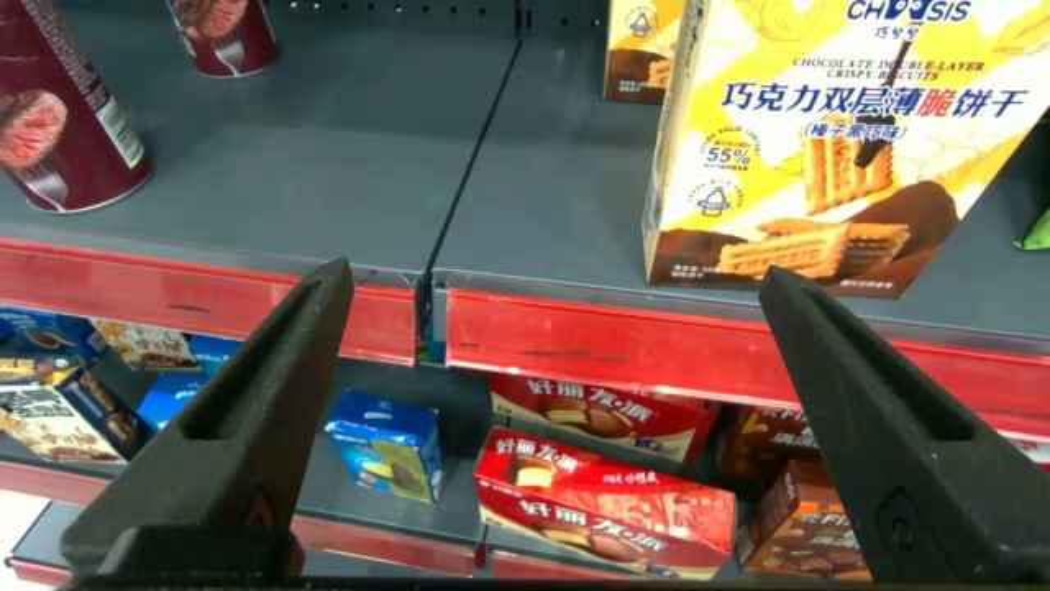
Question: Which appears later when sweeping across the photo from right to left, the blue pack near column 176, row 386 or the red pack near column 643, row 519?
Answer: The blue pack

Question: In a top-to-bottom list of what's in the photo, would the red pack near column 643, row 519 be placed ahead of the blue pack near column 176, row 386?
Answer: No

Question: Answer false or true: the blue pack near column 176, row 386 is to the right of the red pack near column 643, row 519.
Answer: False

